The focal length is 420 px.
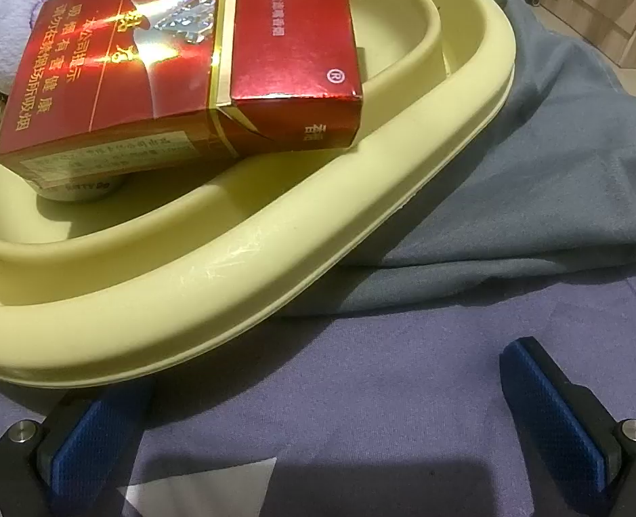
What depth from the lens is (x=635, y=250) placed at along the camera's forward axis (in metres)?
0.131

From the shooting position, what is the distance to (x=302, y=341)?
0.384ft

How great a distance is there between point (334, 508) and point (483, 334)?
67 mm

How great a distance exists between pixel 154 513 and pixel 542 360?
4.20 inches

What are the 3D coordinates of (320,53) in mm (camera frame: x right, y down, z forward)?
(0, -43, 80)

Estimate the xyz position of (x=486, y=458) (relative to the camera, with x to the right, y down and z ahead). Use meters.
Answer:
(0.046, 0.056, 0.100)

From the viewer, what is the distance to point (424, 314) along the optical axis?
0.408ft

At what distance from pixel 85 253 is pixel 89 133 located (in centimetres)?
2.6

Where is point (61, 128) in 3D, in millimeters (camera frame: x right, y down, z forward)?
(-58, -28, 79)

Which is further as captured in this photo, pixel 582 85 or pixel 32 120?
pixel 582 85

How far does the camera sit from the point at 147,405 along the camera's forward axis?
10.2 centimetres

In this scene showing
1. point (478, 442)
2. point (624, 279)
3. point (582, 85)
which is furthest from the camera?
point (582, 85)

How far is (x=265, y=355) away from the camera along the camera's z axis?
0.114 meters

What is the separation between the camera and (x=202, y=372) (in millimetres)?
110

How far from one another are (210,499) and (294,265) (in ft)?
0.217

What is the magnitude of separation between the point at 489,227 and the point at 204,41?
9.9 centimetres

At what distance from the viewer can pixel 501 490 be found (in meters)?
0.095

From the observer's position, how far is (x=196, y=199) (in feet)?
0.279

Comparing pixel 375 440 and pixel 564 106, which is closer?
pixel 375 440

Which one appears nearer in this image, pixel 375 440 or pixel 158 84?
pixel 158 84

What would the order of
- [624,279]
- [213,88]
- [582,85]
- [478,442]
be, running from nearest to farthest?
[213,88] < [478,442] < [624,279] < [582,85]

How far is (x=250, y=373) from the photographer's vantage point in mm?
111
